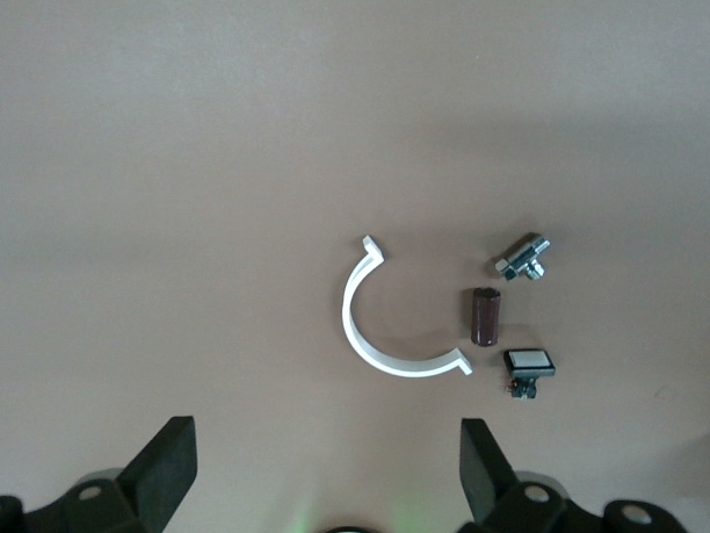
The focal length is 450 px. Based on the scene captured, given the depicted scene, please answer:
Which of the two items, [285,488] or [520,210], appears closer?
[520,210]

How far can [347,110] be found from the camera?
1.453 ft

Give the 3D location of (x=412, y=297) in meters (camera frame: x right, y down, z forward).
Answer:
(0.065, 0.036, 0.512)

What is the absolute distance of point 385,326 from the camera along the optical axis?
0.526 metres

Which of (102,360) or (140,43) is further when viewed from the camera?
(102,360)

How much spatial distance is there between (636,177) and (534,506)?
458mm

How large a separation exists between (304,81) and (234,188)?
0.425ft

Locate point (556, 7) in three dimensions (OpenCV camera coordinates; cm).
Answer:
(18.2, -23.4, 40.6)

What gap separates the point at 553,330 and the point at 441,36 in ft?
1.120

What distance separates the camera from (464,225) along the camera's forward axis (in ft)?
1.575

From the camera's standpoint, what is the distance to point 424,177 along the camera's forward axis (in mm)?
463

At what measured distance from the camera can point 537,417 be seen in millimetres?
566

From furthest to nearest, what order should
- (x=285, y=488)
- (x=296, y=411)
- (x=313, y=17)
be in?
(x=285, y=488), (x=296, y=411), (x=313, y=17)

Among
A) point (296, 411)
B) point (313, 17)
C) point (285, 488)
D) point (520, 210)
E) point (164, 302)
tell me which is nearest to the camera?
point (313, 17)

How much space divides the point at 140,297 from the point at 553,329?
0.483 meters

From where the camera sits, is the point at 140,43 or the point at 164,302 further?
the point at 164,302

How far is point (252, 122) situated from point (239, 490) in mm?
496

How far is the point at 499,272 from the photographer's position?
49.6cm

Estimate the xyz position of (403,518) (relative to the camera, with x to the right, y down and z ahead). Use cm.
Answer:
(6.9, 36.1, 63.5)

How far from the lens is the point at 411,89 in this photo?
43.4 cm

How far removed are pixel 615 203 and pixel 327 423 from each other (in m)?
0.423

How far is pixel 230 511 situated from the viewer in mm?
640

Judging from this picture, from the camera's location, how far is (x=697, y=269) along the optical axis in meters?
0.489
